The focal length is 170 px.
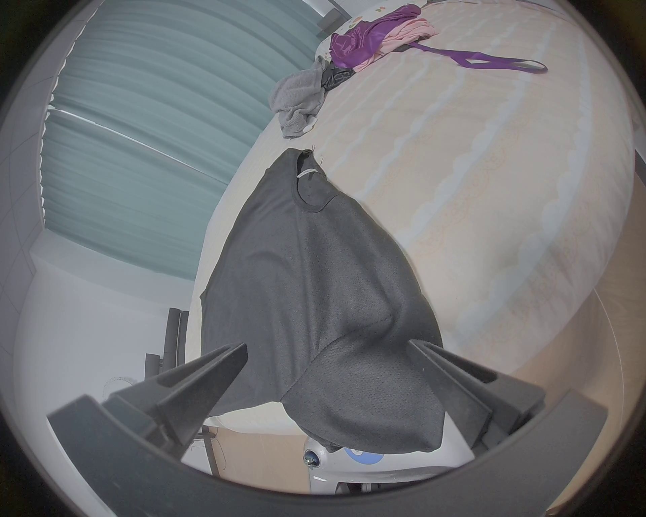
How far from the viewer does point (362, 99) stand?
239mm

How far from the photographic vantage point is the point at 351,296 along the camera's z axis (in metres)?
0.14

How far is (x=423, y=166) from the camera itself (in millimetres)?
133

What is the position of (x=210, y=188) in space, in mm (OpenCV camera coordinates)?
(-1102, -687, 1467)

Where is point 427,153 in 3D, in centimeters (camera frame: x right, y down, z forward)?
(9.8, -9.7, 13.2)

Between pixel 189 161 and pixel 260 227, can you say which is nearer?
pixel 260 227

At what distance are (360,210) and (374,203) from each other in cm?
1.6

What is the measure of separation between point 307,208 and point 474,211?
18.5cm

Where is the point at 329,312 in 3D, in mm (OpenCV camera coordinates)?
(7, 48, 153)

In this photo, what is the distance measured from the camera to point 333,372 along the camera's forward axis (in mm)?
128

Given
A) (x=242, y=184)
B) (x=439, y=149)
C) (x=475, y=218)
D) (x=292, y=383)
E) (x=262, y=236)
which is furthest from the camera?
(x=242, y=184)

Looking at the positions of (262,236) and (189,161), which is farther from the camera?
(189,161)

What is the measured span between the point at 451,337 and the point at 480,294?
32 millimetres

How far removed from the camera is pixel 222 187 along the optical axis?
150.4 centimetres

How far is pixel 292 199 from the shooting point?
0.27m

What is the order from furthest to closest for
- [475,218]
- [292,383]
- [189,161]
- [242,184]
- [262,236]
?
1. [189,161]
2. [242,184]
3. [262,236]
4. [292,383]
5. [475,218]

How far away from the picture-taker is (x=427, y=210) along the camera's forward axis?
0.402 ft

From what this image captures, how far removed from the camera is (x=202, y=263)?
892 mm

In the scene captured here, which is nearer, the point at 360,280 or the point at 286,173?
the point at 360,280

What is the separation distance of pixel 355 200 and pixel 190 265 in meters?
2.68

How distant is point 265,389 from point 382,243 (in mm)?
223

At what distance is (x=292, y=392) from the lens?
5.82 inches

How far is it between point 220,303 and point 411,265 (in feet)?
1.43
